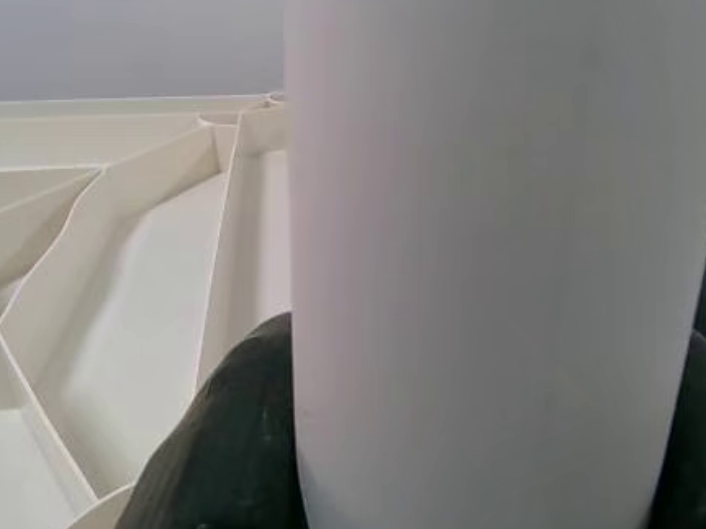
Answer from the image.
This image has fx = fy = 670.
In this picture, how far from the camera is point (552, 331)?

approx. 0.051 meters

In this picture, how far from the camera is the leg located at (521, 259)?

approx. 0.051 meters

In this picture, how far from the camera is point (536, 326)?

approx. 0.051 meters

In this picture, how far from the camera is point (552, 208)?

approx. 0.050 meters

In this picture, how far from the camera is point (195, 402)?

approx. 0.071 meters

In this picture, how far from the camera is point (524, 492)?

approx. 0.054 meters

